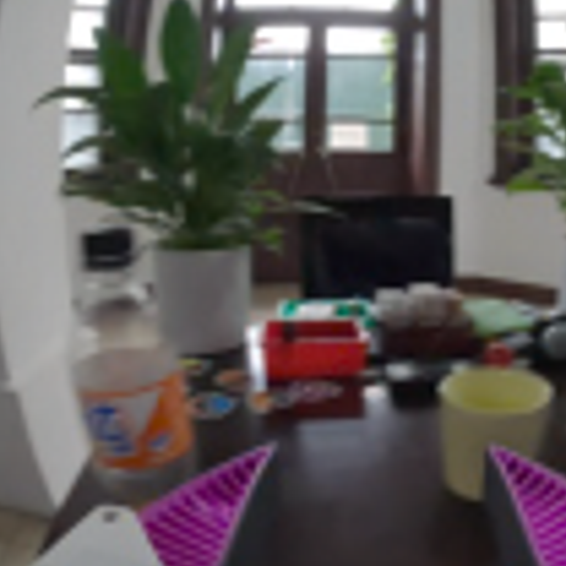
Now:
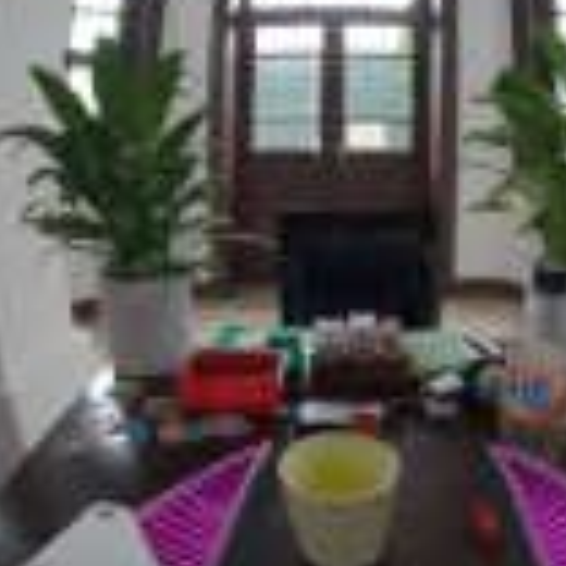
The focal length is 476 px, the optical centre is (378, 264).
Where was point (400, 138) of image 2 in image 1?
[382, 138]
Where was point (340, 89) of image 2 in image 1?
[323, 90]
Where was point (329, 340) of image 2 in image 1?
[396, 307]
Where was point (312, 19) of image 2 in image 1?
[296, 19]
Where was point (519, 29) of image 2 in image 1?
[502, 33]
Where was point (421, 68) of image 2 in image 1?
[404, 69]
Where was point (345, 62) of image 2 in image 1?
[329, 63]
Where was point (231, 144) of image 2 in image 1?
hidden
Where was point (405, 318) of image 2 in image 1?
hidden
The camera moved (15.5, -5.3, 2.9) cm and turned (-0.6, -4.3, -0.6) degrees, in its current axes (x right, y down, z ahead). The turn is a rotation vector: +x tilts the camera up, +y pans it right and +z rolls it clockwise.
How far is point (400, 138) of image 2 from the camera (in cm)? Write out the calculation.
Same point in image 1: (382, 138)
Lens distortion: small
With the camera's turn undone = (382, 138) rotated by (0.6, 4.3, 0.6) degrees = (419, 132)
Disparity in x = 419 - 400 = 19 px
Pixels from centre = 419 - 378 = 41 px
Depth = (focal length * move right - pixels from centre * move ahead) / disparity = (476 * 15.5 - 41 * 2.9) / 19 = (7378 - 118.9) / 19 = 7259.1 / 19 = 382.1 cm
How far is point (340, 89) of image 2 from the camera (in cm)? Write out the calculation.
Same point in image 1: (323, 90)
Lens distortion: too large to triangulate
Depth by eye ≈ 375.1 cm
